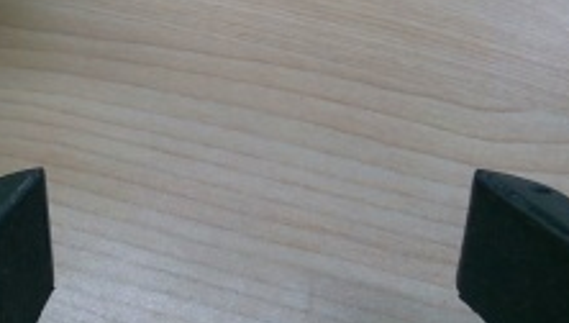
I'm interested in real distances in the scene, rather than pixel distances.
What distance separates the spot at pixel <501, 149> from the spot at pixel <490, 237>? Round it. ~3 in
please estimate depth for the spot at pixel <536, 132>
Round it. ~6 in
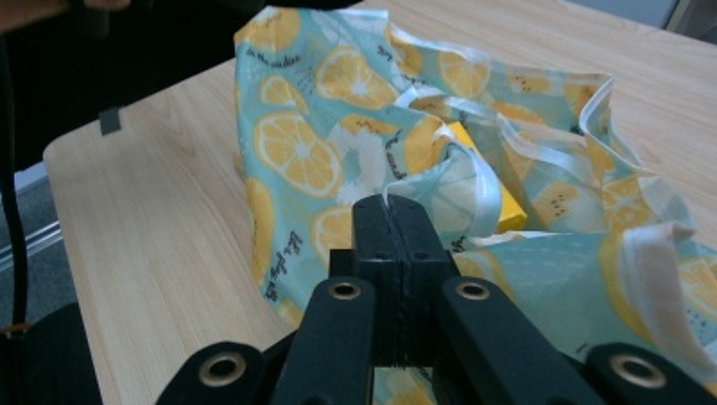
What distance separates the spot at pixel <689, 110> from the spot at pixel <65, 178>? Round it. ~22 in
please estimate depth for the spot at pixel <65, 178>
Round it. ~15 in
